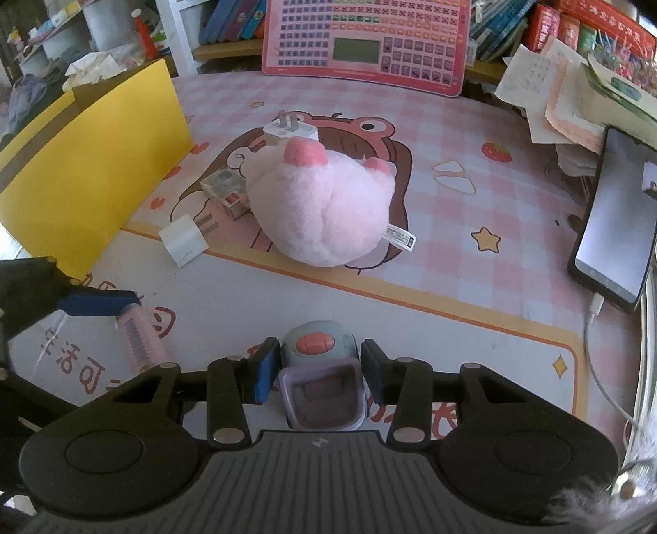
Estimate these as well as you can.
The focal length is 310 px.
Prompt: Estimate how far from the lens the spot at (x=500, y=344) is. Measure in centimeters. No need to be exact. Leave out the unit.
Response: 17

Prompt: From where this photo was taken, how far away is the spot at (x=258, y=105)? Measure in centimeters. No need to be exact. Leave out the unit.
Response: 36

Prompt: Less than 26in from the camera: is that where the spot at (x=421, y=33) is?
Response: yes

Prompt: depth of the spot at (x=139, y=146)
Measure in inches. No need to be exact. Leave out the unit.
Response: 10

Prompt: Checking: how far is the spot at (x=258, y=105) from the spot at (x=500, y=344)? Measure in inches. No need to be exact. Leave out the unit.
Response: 15

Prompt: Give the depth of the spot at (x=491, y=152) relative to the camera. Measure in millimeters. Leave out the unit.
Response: 277

